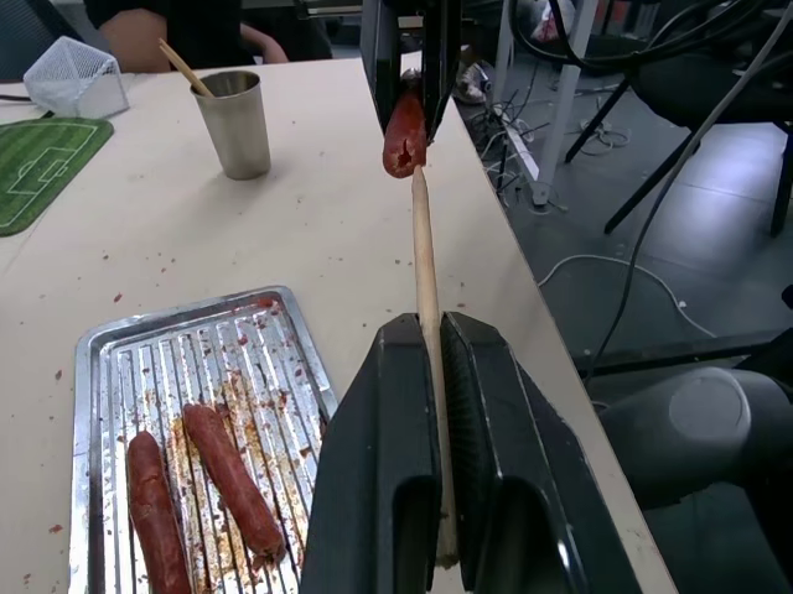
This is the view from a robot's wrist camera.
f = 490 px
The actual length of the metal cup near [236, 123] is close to 10.0 centimeters.
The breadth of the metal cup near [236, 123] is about 5.4 centimeters.
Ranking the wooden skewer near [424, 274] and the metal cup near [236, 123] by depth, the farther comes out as the metal cup.
